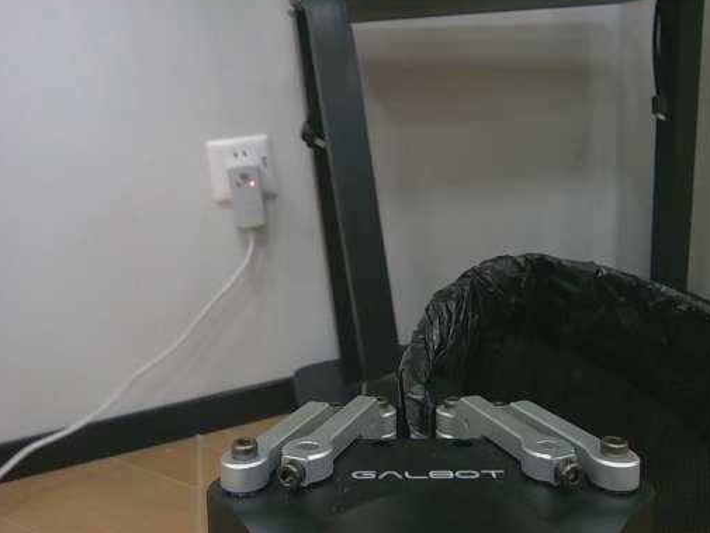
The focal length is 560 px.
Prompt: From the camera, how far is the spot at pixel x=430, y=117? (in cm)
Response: About 82.5 cm

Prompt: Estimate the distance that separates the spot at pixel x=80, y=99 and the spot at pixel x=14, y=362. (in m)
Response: About 0.369 m

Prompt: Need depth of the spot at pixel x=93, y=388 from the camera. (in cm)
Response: About 81.1 cm

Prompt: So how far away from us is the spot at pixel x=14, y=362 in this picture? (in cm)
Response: About 77.5 cm

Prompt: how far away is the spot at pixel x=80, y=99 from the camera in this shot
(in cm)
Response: About 70.8 cm

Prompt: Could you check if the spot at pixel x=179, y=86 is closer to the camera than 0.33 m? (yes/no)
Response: No

